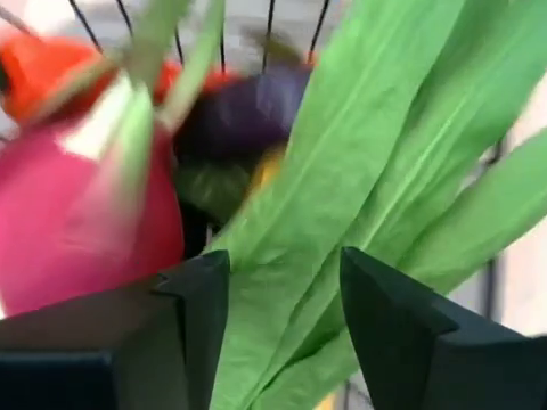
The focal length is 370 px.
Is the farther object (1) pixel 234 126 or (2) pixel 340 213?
(1) pixel 234 126

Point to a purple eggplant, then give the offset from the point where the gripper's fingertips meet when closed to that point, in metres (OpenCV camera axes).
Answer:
(248, 112), offset (-0.015, -0.063, 0.068)

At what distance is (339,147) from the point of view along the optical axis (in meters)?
0.14

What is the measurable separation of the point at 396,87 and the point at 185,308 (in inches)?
4.62

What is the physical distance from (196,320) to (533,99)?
291 millimetres

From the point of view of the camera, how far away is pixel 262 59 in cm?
25.4

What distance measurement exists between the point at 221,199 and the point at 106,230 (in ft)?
0.28

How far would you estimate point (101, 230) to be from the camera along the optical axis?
126mm

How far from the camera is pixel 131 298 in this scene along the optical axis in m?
0.07

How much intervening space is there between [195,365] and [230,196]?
0.437 feet

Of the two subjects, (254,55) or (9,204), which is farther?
(254,55)

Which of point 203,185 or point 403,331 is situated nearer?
point 403,331

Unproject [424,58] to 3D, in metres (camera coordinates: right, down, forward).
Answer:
(0.058, -0.056, 0.147)

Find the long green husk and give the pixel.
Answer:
(362, 195)

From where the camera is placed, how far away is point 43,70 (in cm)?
15.1

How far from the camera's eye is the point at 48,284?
122mm

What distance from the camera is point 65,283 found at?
12.3cm

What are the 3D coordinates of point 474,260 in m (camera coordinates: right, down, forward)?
(0.081, 0.023, 0.156)

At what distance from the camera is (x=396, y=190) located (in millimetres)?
154
